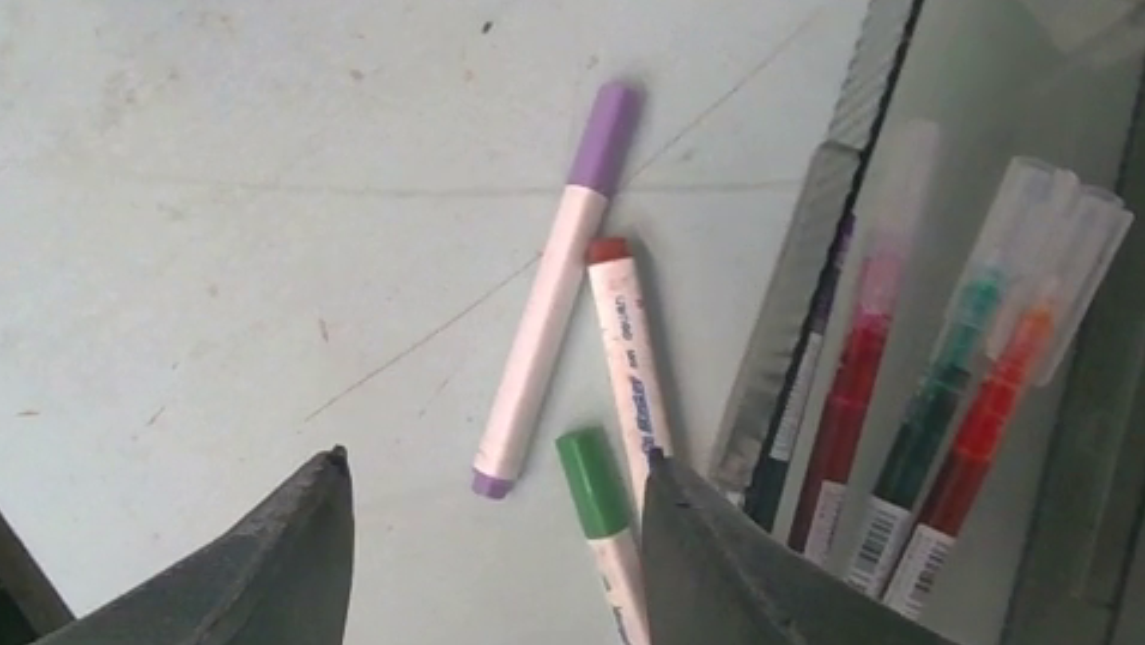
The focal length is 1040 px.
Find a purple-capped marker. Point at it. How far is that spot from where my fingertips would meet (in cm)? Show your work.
Where the fingertips would meet: pixel (495, 475), depth ≈ 14.9 cm
Purple-capped marker: pixel (614, 116), depth ≈ 29.1 cm
Ahead = object depth − fingertip depth = 29.1 − 14.9 = 14.2 cm
Right of the fingertips ≈ 3.2 cm
Down from the fingertips ≈ -8.5 cm
Total distance = √(ahead² + right² + down²) = √(14.2² + 3.2² + (-8.5)²) = 16.9 cm
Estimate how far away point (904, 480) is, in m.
0.233
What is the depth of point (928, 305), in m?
0.296
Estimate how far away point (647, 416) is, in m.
0.289
